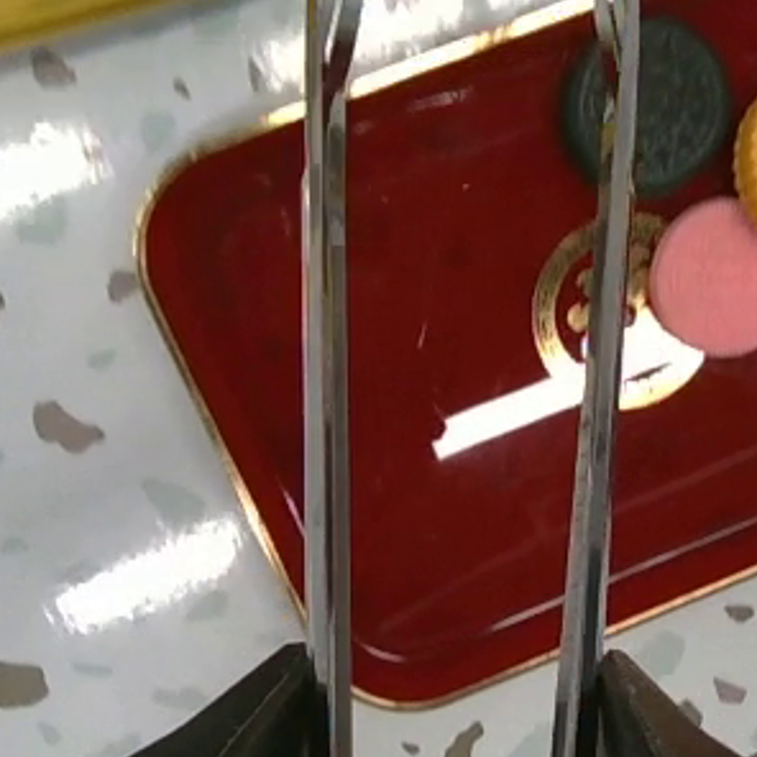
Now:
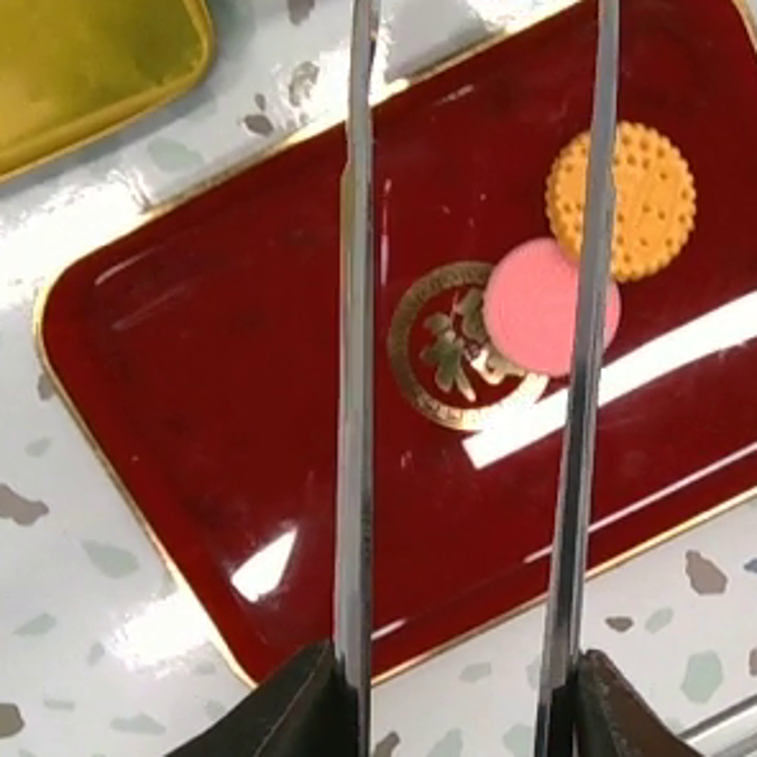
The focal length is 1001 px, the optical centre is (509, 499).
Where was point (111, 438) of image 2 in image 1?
[197, 353]
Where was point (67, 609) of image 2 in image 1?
[115, 557]
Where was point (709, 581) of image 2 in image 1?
out of view
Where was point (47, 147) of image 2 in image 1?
out of view
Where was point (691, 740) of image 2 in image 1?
out of view
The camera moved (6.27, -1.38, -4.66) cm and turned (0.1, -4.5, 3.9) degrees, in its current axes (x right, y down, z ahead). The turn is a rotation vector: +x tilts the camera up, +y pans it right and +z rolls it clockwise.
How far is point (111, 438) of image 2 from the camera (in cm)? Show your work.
In image 1: (197, 353)
Lens distortion: small
With the camera's turn undone = (197, 353) rotated by (-0.1, 4.5, -3.9) degrees = (273, 376)
Disparity in x = 273 - 111 = 162 px
Pixels from centre = 273 - 509 = -236 px
Depth = (focal length * move right - pixels from centre * move ahead) / disparity = (1001 * 6.27 - (-236) * (-4.66)) / 162 = (6276.27 - 1099.76) / 162 = 5176.51 / 162 = 32.0 cm
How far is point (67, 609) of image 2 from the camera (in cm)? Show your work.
In image 1: (115, 557)
Lens distortion: small
With the camera's turn undone = (115, 557) rotated by (-0.1, 4.5, -3.9) degrees = (208, 580)
Disparity in x = 208 - 67 = 141 px
Pixels from centre = 208 - 509 = -301 px
Depth = (focal length * move right - pixels from centre * move ahead) / disparity = (1001 * 6.27 - (-301) * (-4.66)) / 141 = (6276.27 - 1402.66) / 141 = 4873.61 / 141 = 34.6 cm
